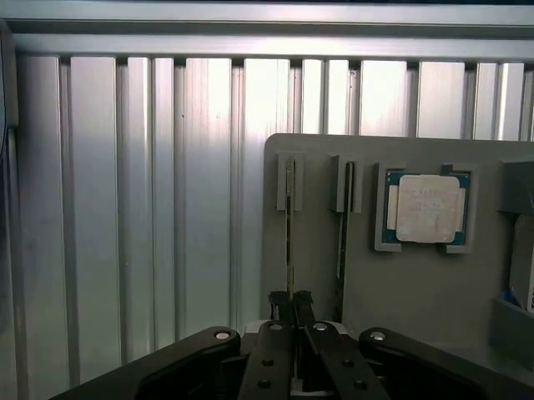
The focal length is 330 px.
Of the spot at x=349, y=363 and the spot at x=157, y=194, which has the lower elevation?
the spot at x=157, y=194
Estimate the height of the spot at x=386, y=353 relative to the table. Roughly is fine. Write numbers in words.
fourteen centimetres
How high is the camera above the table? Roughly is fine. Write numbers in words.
twenty-three centimetres
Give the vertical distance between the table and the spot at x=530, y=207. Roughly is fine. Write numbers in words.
three centimetres
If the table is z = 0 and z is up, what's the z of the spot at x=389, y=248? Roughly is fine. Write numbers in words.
two centimetres
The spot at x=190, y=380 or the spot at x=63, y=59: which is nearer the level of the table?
the spot at x=63, y=59
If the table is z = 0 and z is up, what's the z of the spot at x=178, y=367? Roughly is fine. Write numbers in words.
fifteen centimetres
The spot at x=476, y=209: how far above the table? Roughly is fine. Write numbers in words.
two centimetres
